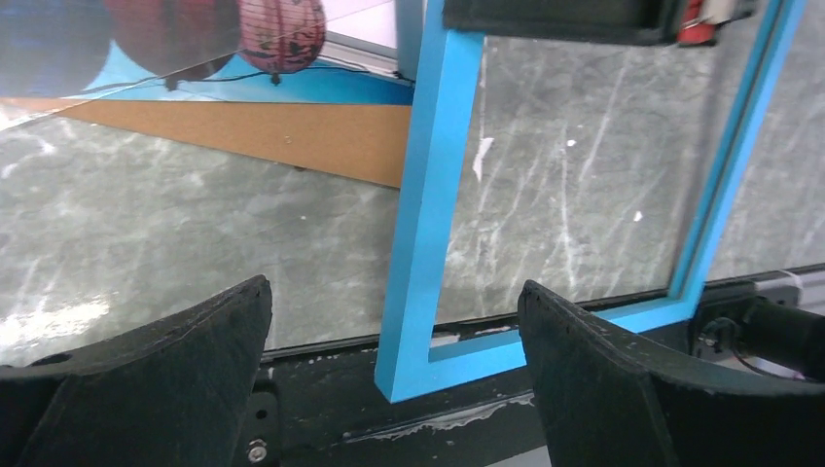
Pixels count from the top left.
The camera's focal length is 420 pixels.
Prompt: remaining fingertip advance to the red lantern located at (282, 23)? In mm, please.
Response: Roughly 153 mm ahead of the tips.

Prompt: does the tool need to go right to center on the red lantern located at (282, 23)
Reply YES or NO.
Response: NO

